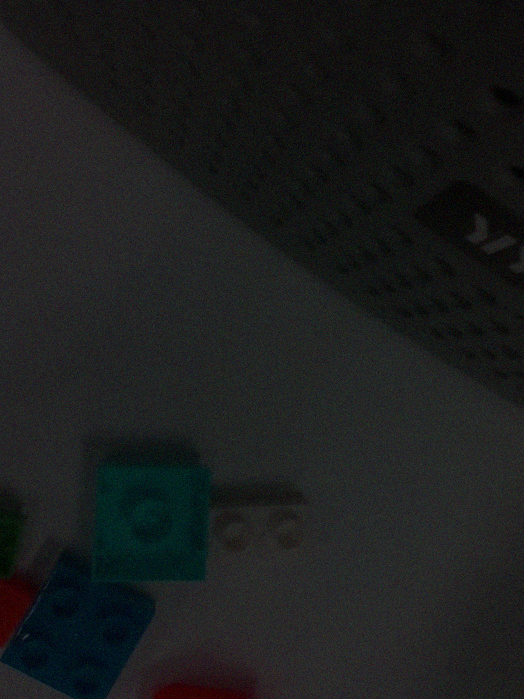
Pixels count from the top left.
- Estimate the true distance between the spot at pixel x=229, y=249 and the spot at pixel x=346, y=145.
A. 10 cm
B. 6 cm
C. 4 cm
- A.
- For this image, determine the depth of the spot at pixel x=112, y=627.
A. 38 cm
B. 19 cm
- B.
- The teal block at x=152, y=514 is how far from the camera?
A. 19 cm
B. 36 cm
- A.
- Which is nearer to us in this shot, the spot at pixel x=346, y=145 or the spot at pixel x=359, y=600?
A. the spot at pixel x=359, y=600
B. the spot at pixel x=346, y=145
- B.
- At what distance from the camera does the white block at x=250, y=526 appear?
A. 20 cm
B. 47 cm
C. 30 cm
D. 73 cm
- A.
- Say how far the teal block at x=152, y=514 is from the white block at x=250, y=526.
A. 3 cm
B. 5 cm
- A.
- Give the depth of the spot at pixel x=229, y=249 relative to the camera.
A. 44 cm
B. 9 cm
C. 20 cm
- C.
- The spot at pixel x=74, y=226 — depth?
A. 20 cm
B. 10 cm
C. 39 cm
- A.
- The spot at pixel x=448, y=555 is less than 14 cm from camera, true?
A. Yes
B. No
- B.
